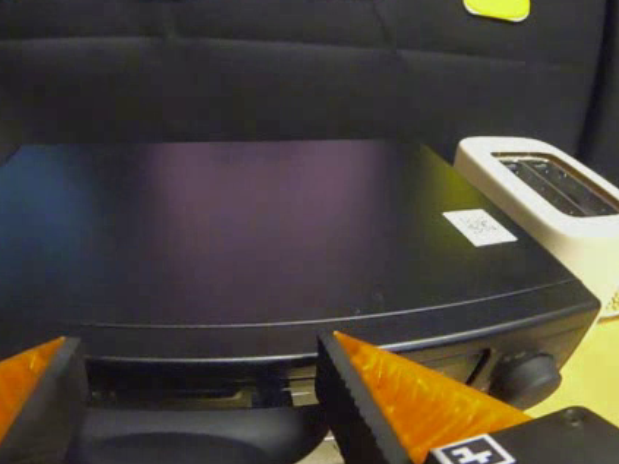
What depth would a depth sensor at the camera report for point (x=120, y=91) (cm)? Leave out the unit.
57.3

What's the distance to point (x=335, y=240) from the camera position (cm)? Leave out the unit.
22.6

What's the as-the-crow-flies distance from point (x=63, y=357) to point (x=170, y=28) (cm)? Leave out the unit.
56.1

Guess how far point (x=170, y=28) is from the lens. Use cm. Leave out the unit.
55.1

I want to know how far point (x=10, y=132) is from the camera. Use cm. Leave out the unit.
54.7

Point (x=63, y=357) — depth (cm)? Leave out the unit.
12.3

